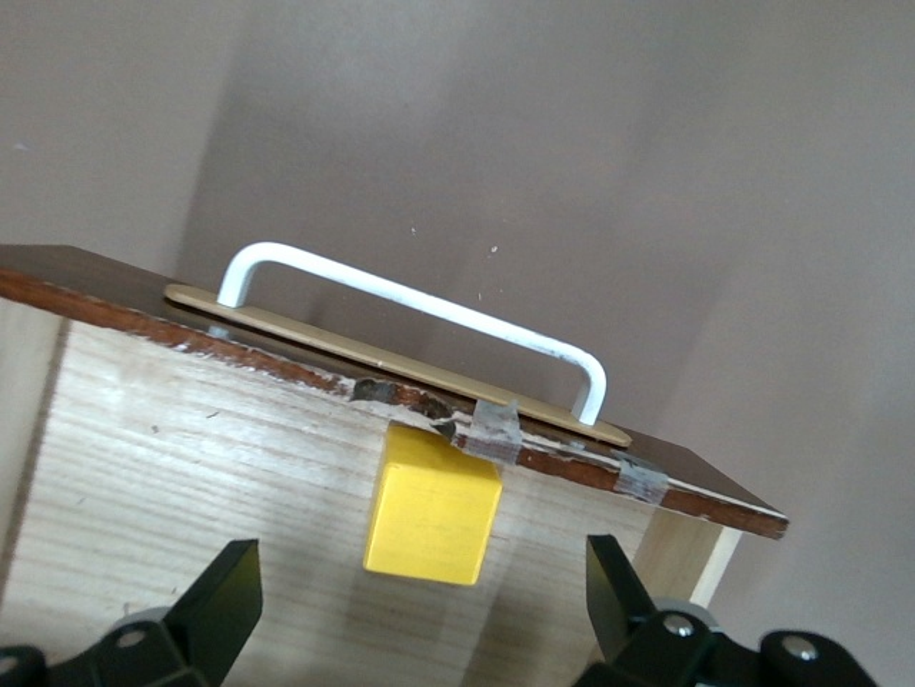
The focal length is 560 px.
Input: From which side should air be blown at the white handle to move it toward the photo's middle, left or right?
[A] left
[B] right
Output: A
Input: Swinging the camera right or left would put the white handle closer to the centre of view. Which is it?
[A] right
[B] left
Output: B
